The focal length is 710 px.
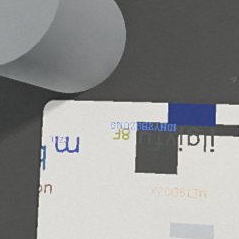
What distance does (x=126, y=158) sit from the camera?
7.79 inches

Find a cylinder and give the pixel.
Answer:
[16, 5]

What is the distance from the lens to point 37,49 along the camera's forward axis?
0.145m

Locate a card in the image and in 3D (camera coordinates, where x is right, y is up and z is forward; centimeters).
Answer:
(195, 200), at (2.1, -2.2, 19.3)

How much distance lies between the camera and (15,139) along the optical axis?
0.677 ft

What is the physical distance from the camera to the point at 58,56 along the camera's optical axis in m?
0.157

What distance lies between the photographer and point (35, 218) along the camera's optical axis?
0.668 ft
